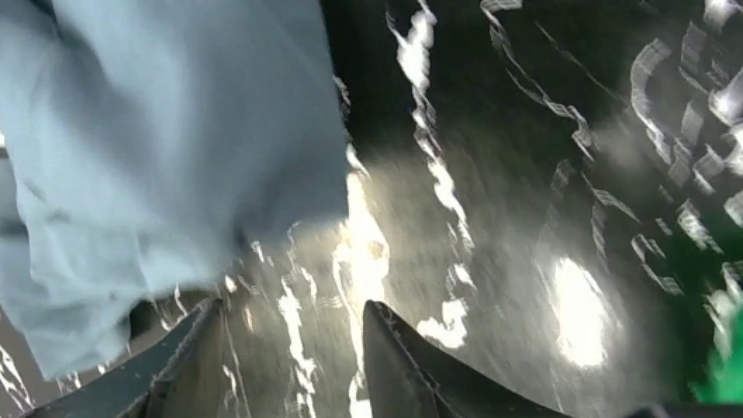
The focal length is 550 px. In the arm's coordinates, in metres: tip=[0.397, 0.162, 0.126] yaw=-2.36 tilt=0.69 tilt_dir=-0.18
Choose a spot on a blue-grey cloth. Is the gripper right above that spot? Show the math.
Blue-grey cloth: pixel (144, 48)
Where the gripper would land: (404, 209)
Error right in the image ~ -0.051 m
Error up in the image ~ 0.069 m
Image right, in the arm's axes = (cos(yaw), sin(yaw)) = (cos(-2.36), sin(-2.36)) = (-0.710, -0.704)
Image up, in the arm's axes = (-sin(yaw), cos(yaw)) = (0.704, -0.710)
Move = error right * image right + error up * image up = -0.051 * (-0.710, -0.704) + 0.069 * (0.704, -0.710) = (0.085, -0.013) m
Goal = tip + move = (0.397, 0.162) + (0.085, -0.013) = (0.482, 0.149) m
Distance to move = sqrt(0.085**2 + (-0.013)**2) = 0.086 m
Lined up (within 0.02 m)? 0.086 >= 0.02, so no
